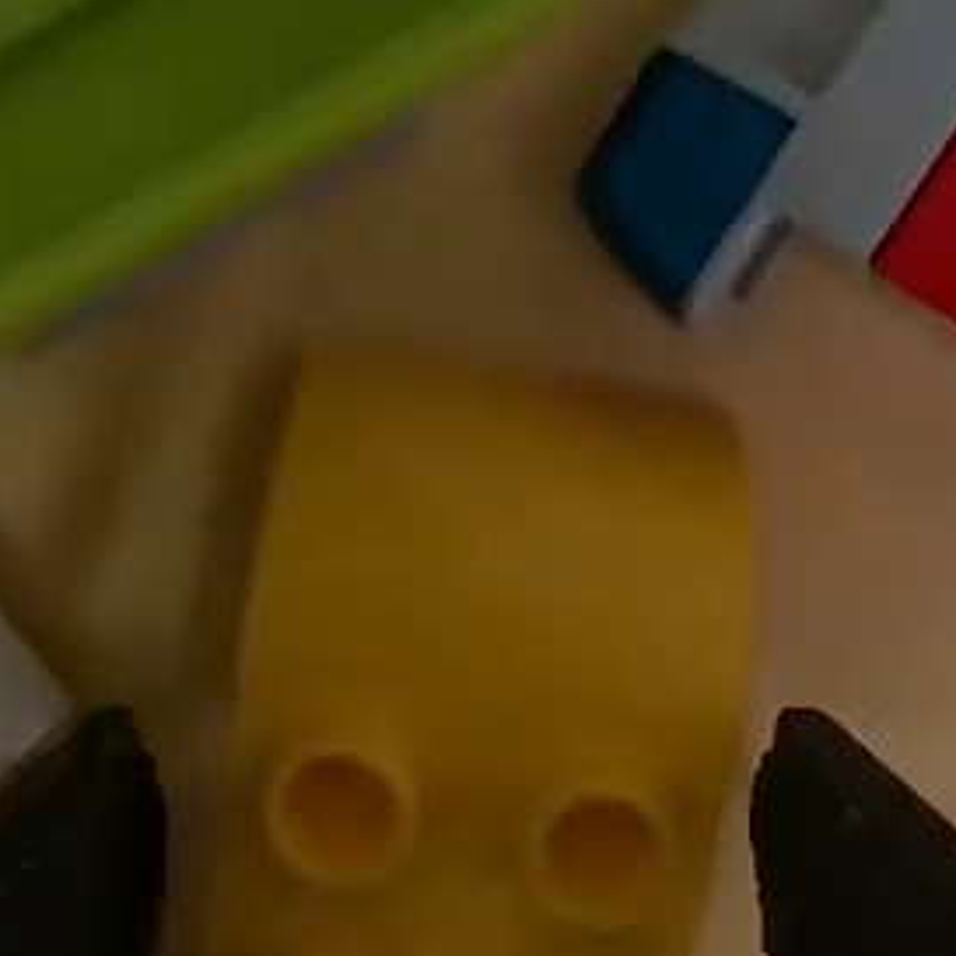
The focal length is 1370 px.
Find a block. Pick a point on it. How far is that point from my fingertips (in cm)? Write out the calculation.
Where the fingertips would meet: pixel (450, 790), depth ≈ 9.5 cm
Block: pixel (495, 632), depth ≈ 8.1 cm
Forward = object depth - fingertip depth = 8.1 - 9.5 = -1.4 cm
Right of the fingertips ≈ 0.3 cm
Down from the fingertips ≈ -1.4 cm
Straight-line distance = √(forward² + right² + down²) = √((-1.4)² + 0.3² + (-1.4)²) = 2.0 cm
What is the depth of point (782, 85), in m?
0.085
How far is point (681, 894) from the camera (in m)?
0.080
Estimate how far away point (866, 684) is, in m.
0.104
